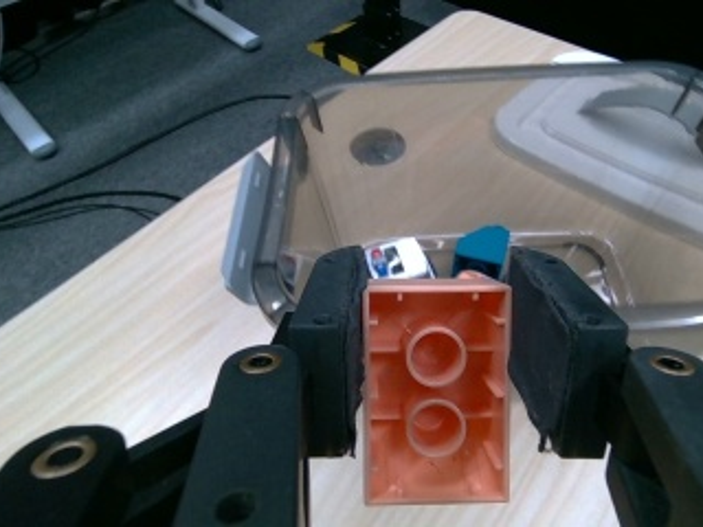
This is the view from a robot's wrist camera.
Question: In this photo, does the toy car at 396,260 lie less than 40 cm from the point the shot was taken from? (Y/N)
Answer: Y

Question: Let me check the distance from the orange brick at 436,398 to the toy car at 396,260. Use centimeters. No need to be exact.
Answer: Approx. 21 cm

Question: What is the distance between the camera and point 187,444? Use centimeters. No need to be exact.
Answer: Approx. 7 cm

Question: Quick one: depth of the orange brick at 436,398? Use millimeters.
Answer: Approx. 92 mm

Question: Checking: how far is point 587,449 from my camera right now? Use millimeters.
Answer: Approx. 75 mm

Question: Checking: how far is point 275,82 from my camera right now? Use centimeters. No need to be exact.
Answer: Approx. 162 cm

